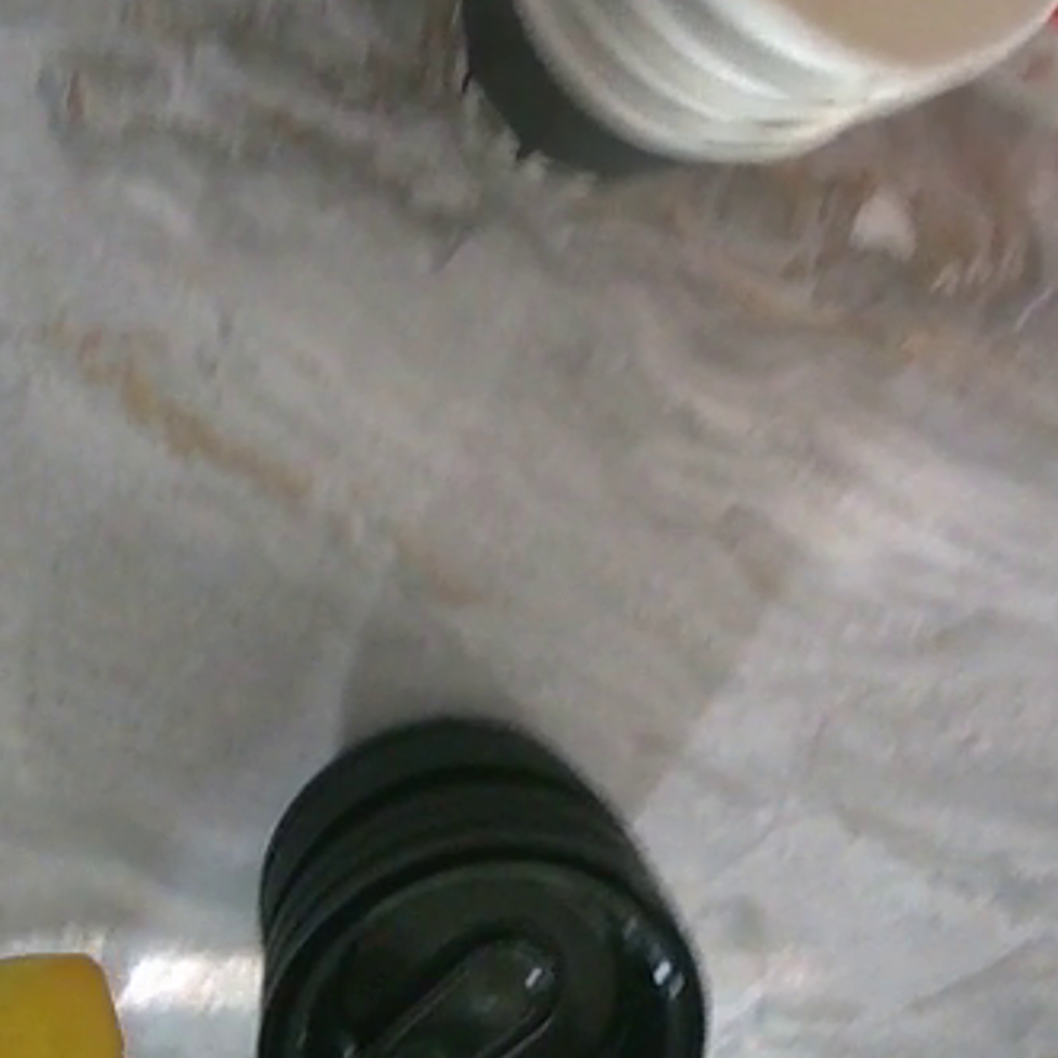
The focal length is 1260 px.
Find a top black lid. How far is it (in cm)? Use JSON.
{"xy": [482, 1021], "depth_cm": 27.2}
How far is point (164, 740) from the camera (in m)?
0.307
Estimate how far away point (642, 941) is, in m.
0.265
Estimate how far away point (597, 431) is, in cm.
34.3
